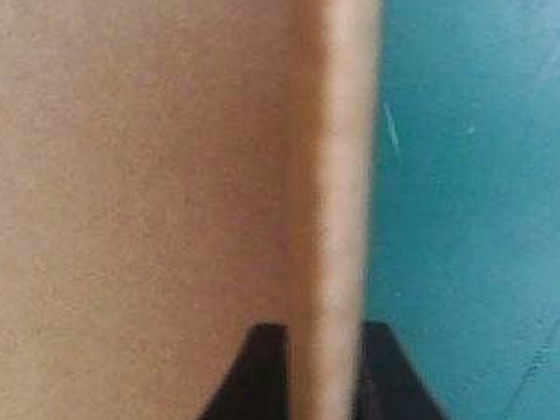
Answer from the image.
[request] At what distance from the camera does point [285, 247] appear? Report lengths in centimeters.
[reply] 16.6
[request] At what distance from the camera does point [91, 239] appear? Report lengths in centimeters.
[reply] 17.1
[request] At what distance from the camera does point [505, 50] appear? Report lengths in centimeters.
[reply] 15.8
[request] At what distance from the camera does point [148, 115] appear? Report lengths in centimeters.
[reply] 16.2
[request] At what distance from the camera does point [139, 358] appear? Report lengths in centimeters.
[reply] 17.8
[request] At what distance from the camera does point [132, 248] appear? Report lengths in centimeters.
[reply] 17.1
